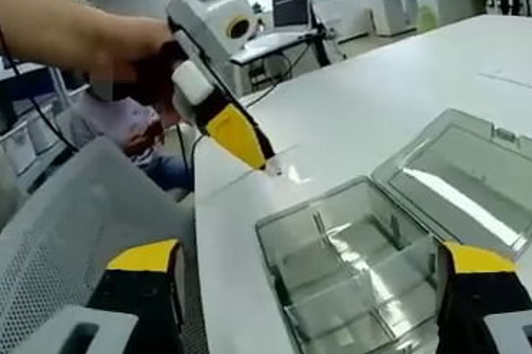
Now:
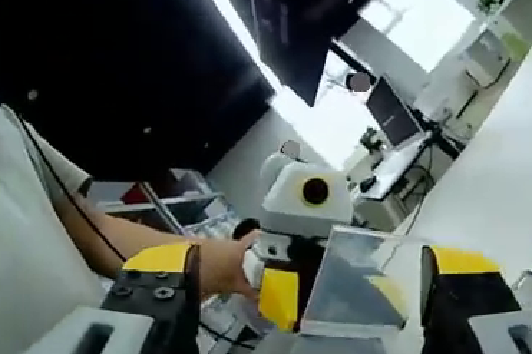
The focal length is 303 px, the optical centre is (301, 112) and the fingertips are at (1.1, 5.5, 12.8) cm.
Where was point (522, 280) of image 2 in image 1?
[358, 182]
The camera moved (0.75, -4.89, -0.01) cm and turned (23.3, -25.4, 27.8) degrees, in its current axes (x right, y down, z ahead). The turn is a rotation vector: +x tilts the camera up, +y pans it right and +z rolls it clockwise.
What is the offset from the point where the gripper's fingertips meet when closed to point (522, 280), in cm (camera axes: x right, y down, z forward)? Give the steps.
Same point in image 1: (358, 182)
Lens distortion: too large to triangulate
Depth by eye: about 18.7 cm
Right of the camera: about 20.1 cm
Down from the camera: about 15.3 cm
From the fingertips = (right, down, depth) - fingertips = (20.1, 15.3, 18.7) - (1.1, 5.5, 12.8) = (19.0, 9.8, 5.9) cm
Between the fingers? no
